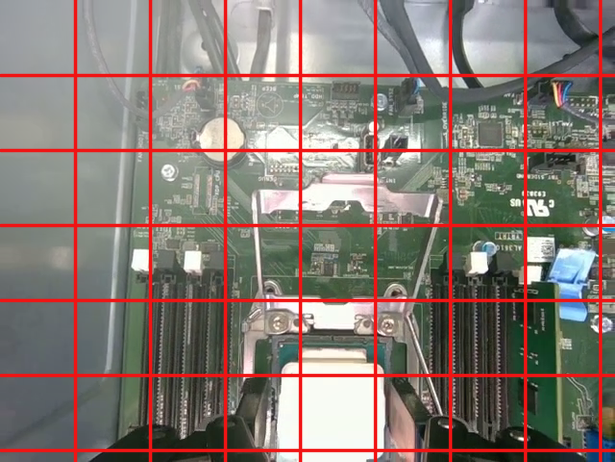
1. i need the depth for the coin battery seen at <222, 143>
Approx. 16.7cm
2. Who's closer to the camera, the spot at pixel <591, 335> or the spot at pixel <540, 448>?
The spot at pixel <540, 448>
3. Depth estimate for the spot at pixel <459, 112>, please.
Approx. 17.6cm
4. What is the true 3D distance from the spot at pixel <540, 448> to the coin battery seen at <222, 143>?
Approx. 15.2cm
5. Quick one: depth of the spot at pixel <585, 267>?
Approx. 16.4cm
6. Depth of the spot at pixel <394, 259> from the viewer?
Approx. 16.9cm
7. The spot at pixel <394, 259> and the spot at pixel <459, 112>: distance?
Approx. 7.5cm
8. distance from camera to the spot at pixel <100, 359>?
Approx. 15.0cm
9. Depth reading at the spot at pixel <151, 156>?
Approx. 17.2cm
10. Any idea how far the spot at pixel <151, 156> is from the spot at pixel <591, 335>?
Approx. 21.3cm
